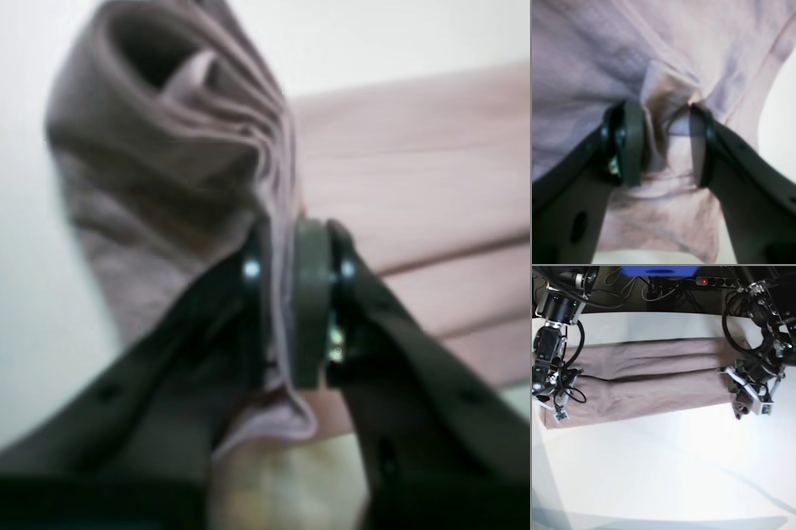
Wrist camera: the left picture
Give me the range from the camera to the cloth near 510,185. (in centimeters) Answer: 19.6
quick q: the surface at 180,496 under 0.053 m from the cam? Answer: yes
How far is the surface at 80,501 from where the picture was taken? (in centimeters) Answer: 3.9
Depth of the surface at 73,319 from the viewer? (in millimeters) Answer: 184
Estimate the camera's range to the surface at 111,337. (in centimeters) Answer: 18.5
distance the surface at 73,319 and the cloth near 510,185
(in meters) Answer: 0.220
